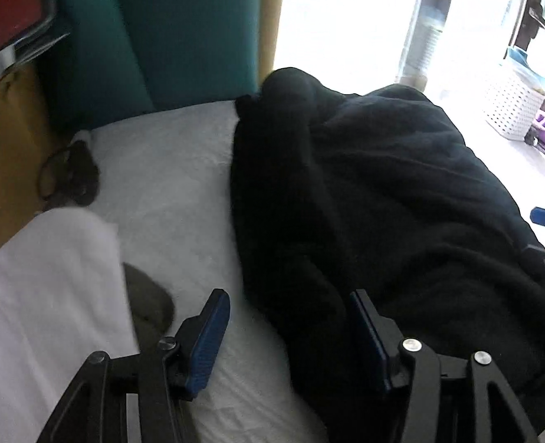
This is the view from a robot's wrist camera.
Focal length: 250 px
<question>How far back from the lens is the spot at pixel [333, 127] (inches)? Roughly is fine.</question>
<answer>About 8 inches.</answer>
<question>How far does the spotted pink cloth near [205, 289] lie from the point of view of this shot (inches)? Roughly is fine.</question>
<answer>Can't see any spotted pink cloth.</answer>
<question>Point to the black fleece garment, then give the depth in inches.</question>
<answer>[373, 214], 6 inches</answer>
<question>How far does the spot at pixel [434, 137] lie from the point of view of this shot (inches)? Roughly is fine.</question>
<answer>About 7 inches.</answer>
